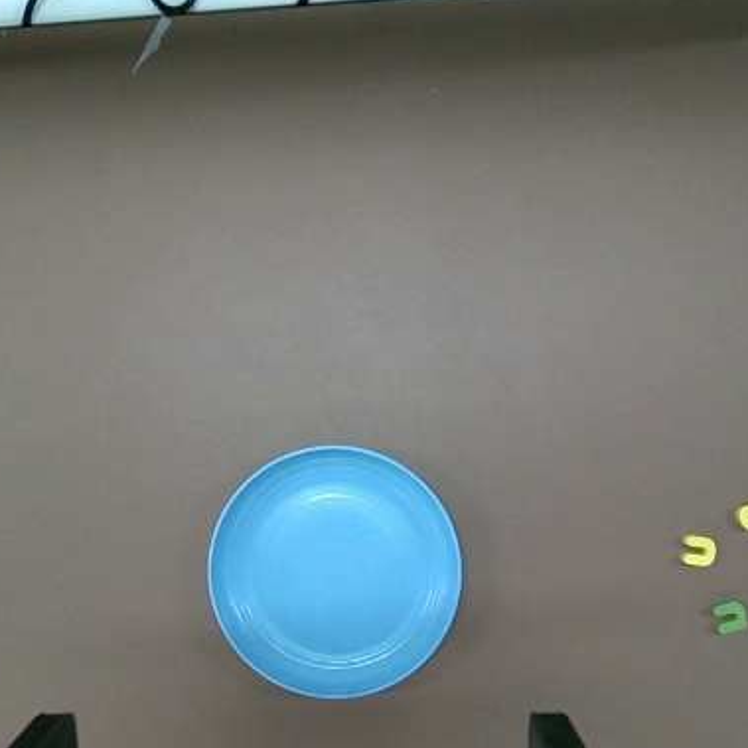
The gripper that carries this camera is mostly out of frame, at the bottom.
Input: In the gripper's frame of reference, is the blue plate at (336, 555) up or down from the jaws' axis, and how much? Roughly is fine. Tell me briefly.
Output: It's 7 cm down.
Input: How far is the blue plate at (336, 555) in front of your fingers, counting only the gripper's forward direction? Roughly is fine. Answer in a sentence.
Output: Depth-wise, along the approach, the blue plate lies in front of the fingers by 44 cm.
